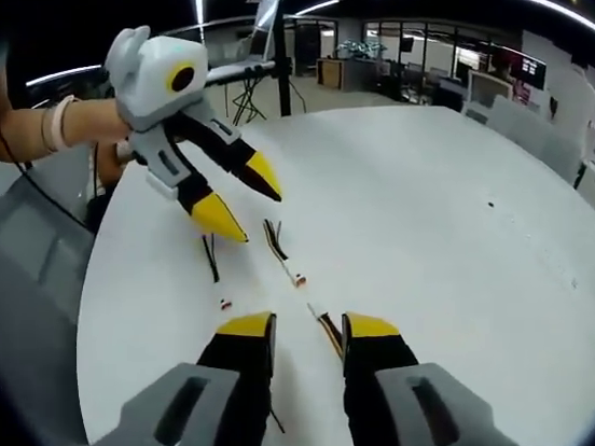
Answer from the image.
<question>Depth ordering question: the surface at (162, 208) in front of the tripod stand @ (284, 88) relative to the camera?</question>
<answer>yes</answer>
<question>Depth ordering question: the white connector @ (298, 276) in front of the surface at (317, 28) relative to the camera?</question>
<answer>yes</answer>
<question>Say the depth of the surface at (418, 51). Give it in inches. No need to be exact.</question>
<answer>about 122 in</answer>
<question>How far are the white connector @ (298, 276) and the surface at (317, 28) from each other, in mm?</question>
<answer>about 6014 mm</answer>
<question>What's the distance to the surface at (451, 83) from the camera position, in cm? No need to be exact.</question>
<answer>about 254 cm</answer>
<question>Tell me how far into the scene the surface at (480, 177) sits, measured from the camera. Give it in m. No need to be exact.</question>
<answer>about 0.33 m</answer>
